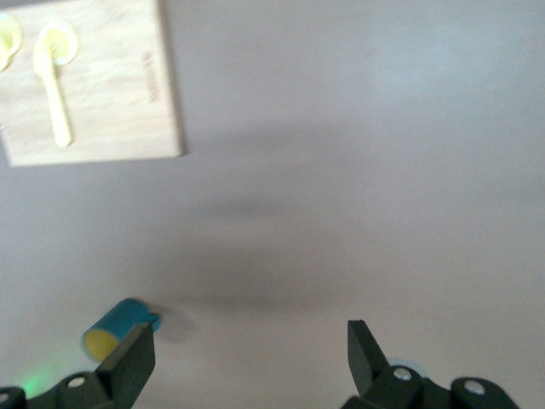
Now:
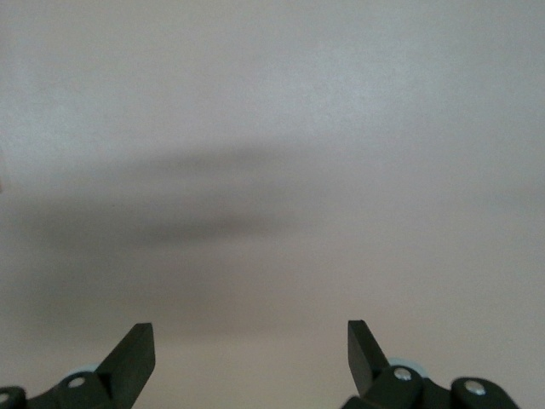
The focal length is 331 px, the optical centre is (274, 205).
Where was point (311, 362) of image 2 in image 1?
[492, 345]
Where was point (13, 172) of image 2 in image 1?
[202, 132]
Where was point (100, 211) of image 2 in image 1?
[283, 173]
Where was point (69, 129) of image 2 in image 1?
[262, 86]
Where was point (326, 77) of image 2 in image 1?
out of view
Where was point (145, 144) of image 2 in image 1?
[341, 102]
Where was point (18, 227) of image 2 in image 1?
[201, 188]
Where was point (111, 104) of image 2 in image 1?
[310, 58]
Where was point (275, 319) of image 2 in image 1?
[458, 296]
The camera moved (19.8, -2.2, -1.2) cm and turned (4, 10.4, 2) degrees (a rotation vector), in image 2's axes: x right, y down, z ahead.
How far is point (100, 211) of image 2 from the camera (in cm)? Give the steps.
Match in image 1: (283, 173)
Lens distortion: small
Without the rotation = (283, 173) rotated by (-4, -10.4, -2) degrees = (222, 197)
Disparity in x = 222 − 100 = 122 px
Pixels from centre = 222 − 274 = -52 px
Depth = (focal length × move right − pixels from centre × move ahead) ÷ disparity = (331 × 19.8 − (-52) × (-1.2)) ÷ 122 = (6553.8 − 62.4) ÷ 122 = 6491.4 ÷ 122 = 53.2 cm
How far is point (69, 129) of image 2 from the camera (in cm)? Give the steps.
Match in image 1: (262, 86)
Lens distortion: small
Without the rotation = (262, 86) rotated by (-4, -10.4, -2) degrees = (198, 111)
Disparity in x = 198 − 69 = 129 px
Pixels from centre = 198 − 274 = -76 px
Depth = (focal length × move right − pixels from centre × move ahead) ÷ disparity = (331 × 19.8 − (-76) × (-1.2)) ÷ 129 = (6553.8 − 91.2) ÷ 129 = 6462.6 ÷ 129 = 50.1 cm
